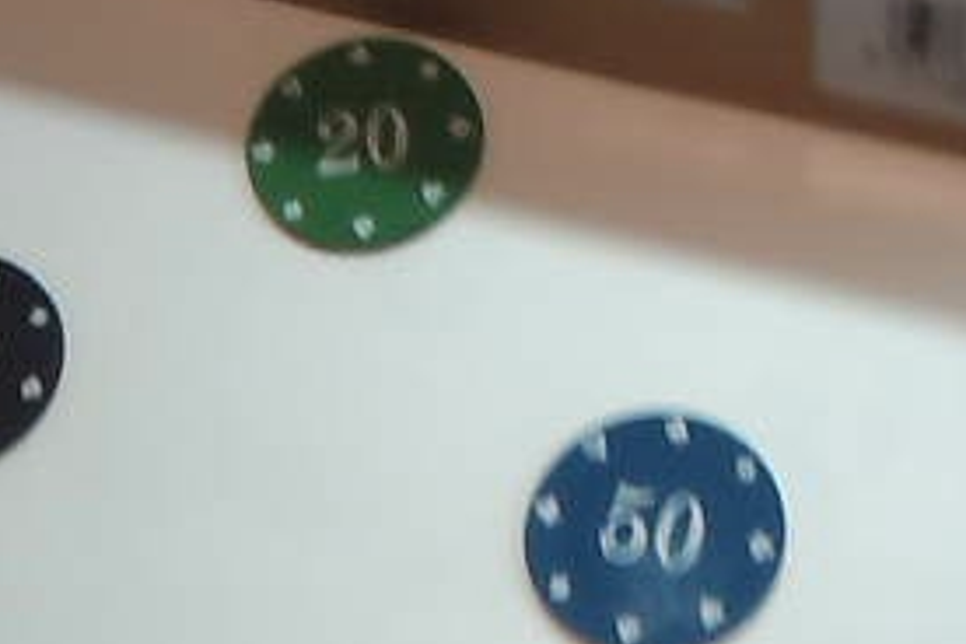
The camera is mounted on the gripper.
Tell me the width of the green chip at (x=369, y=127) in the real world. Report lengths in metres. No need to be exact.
0.04 metres.
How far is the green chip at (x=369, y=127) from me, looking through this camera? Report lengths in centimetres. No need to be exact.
26 centimetres.
